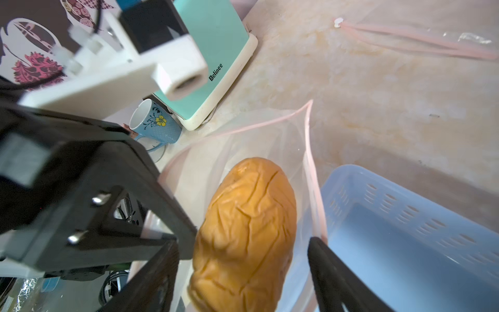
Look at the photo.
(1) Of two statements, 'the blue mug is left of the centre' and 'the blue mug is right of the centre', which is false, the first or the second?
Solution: the second
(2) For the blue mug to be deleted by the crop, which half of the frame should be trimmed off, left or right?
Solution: left
